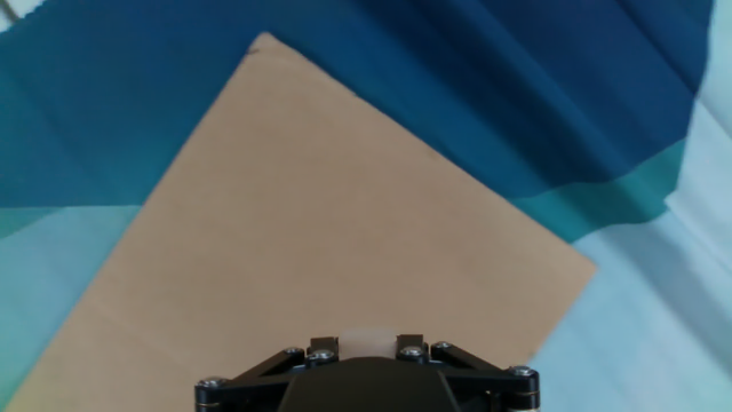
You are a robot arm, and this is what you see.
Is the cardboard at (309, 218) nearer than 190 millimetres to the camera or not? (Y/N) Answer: N
